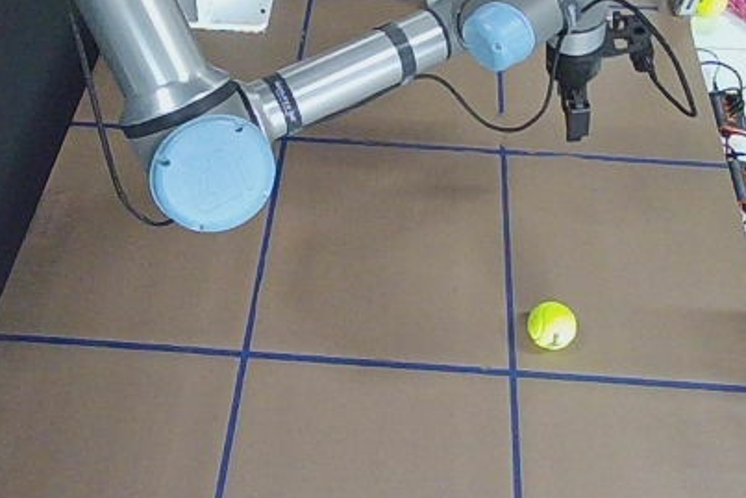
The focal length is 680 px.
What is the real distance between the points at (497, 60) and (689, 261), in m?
0.57
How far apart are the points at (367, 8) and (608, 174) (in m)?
0.60
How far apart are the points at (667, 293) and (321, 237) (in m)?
0.56
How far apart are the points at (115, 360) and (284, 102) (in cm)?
50.1
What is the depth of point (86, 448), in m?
0.94
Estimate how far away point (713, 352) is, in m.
1.02
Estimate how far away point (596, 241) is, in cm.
113.1
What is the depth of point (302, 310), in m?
1.06
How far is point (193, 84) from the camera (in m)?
0.63
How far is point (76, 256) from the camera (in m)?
1.11
